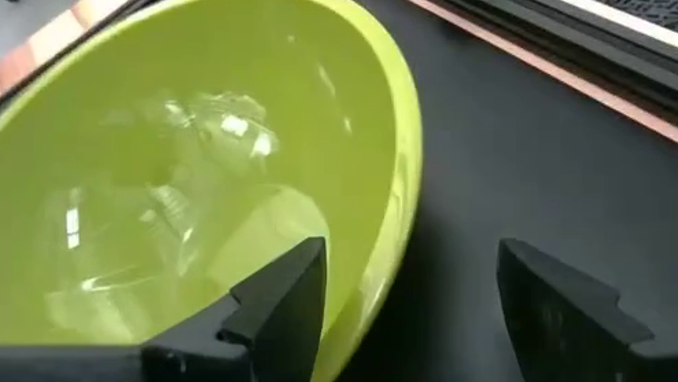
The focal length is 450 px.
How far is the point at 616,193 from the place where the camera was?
188 mm

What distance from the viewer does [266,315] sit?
67 millimetres

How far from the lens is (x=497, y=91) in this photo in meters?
0.248

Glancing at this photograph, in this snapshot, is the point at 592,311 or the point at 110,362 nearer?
the point at 110,362

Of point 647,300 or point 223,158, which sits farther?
point 223,158

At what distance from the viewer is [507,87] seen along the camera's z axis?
9.72 inches

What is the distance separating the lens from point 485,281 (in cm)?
18.5

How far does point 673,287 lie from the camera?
15.4cm

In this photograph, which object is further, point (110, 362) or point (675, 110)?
point (675, 110)

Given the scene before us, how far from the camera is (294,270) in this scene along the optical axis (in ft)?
0.277

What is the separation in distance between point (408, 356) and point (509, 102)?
0.145m

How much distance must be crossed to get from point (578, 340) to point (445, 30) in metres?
0.254

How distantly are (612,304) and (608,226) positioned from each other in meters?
0.133

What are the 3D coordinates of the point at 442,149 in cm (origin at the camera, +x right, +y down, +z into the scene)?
(5.6, -2.3, 23.7)

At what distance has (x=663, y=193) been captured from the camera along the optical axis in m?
0.180

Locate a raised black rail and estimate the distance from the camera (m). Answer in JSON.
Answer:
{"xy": [582, 57], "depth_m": 0.228}

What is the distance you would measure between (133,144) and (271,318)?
0.664 feet

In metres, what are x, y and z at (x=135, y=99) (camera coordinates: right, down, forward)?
(-0.105, -0.047, 0.235)
